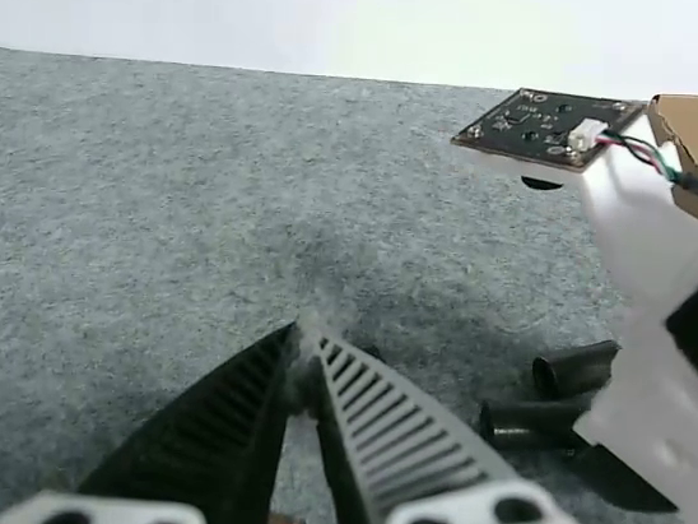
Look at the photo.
Looking through the camera, the point at (555, 8) is about 40 cm away.
In camera coordinates, the point at (557, 408) has a depth of 22 cm.
Depth-wise, of the point at (92, 255) and the point at (33, 89), the nearer is the point at (92, 255).
Between the point at (108, 152) and the point at (18, 38), the one that comes first in depth is the point at (108, 152).
The point at (92, 255) and the point at (189, 56) are 23 cm apart.
The depth at the point at (189, 56) is 45 cm.
The point at (33, 89) and the point at (18, 38) sit about 8 cm from each other.
